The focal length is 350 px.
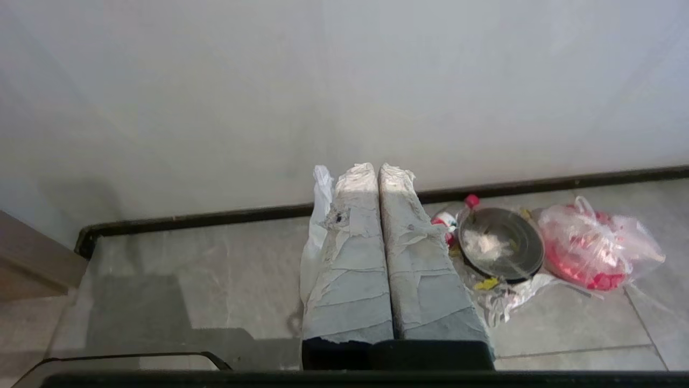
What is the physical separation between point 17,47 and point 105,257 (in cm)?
54.9

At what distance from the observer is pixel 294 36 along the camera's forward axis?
0.493 metres

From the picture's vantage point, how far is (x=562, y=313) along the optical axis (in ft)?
2.324

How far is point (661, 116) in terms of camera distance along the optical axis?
69.2 cm

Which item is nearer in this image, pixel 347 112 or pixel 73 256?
pixel 347 112

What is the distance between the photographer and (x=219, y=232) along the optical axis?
0.880 metres

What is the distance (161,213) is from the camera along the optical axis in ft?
2.778

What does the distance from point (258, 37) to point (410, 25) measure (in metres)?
0.218

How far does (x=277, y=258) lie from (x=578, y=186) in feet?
2.524

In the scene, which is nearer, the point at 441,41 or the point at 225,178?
the point at 441,41

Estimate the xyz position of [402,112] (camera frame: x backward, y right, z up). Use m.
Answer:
(-0.633, 0.104, 0.152)

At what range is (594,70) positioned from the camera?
23.06 inches

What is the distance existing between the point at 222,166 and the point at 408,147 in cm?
38.5

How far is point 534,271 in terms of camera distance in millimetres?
685

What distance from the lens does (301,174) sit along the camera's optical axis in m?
0.761

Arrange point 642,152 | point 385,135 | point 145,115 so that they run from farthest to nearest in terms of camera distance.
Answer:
point 642,152 > point 385,135 > point 145,115

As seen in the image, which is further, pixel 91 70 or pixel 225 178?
pixel 225 178

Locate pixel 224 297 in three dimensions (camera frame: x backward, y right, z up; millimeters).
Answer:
(-783, -270, -228)

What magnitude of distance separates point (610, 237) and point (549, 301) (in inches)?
6.94

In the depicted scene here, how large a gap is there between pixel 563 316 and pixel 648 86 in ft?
1.524

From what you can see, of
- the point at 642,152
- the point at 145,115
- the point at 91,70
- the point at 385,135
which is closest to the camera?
the point at 91,70

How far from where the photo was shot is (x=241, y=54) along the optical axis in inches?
20.09

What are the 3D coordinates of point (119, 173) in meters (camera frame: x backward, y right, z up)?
(-0.710, -0.463, 0.048)
